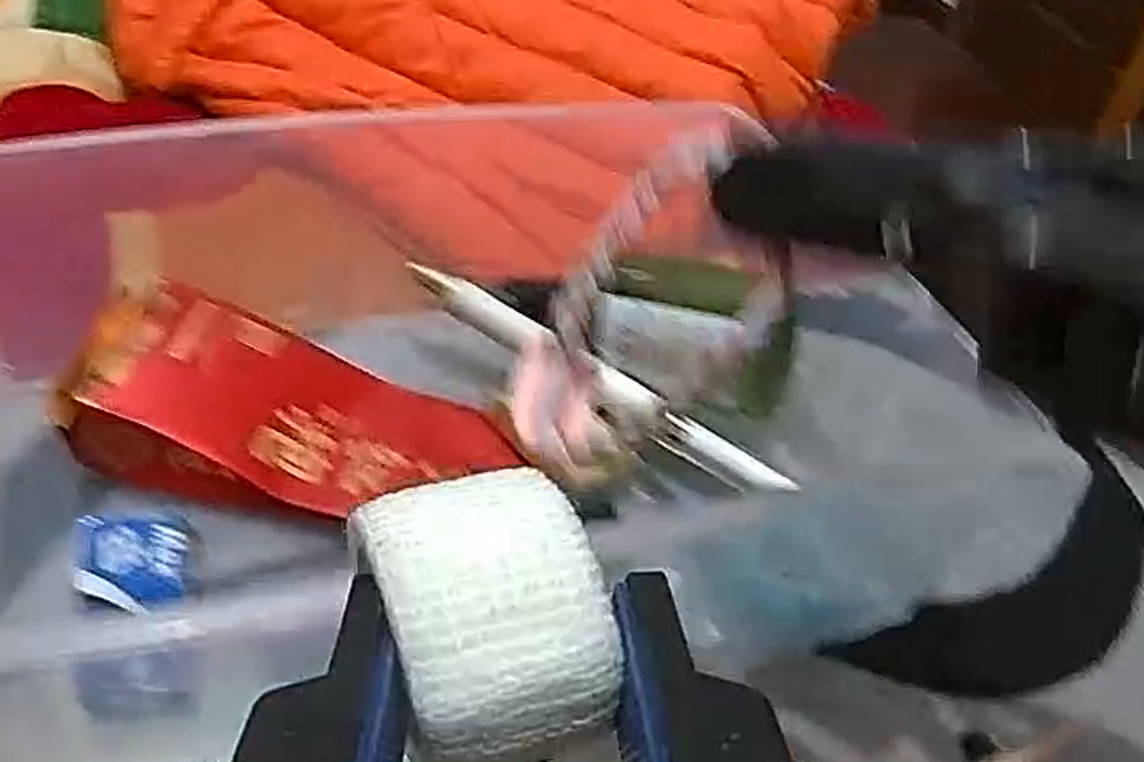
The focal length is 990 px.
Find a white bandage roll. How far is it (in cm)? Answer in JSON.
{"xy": [500, 620], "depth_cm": 10.4}
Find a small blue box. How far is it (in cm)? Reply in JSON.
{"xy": [136, 557], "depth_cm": 21.6}
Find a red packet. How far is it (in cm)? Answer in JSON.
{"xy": [260, 413], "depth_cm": 25.0}
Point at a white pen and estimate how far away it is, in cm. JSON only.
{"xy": [611, 386], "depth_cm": 27.9}
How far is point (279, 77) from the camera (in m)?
0.500
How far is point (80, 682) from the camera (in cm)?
13.7
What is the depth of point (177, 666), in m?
0.143
